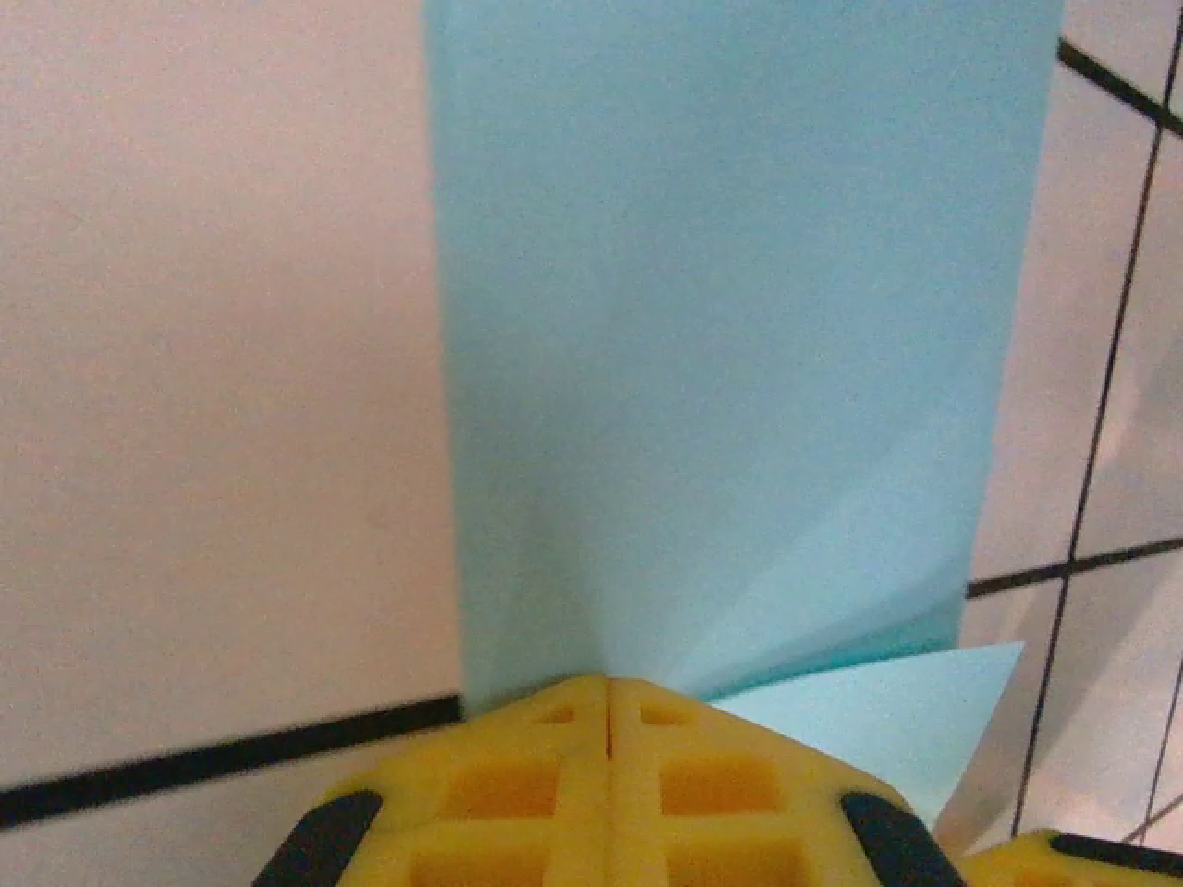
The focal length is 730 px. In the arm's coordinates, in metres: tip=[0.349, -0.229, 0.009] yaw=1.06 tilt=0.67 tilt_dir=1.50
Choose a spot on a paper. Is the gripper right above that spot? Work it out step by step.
Paper: at (740, 333)
Spot straight below the gripper: (594, 710)
Error right in the image ≈ 0.022 m
Error up in the image ≈ 0.048 m
Image right, in the arm's axes = (cos(yaw), sin(yaw)) = (cos(1.06), sin(1.06)) = (0.489, 0.872)
Image up, in the arm's axes = (-sin(yaw), cos(yaw)) = (-0.872, 0.489)
Move = error right * image right + error up * image up = 0.022 * (0.489, 0.872) + 0.048 * (-0.872, 0.489) = (-0.031, 0.043) m
Goal = tip + move = (0.349, -0.229) + (-0.031, 0.043) = (0.318, -0.186) m
Distance to move = sqrt((-0.031)^2 + 0.043^2) = 0.053 m
Lined up (within 0.02 m)? 0.053 >= 0.02, so no
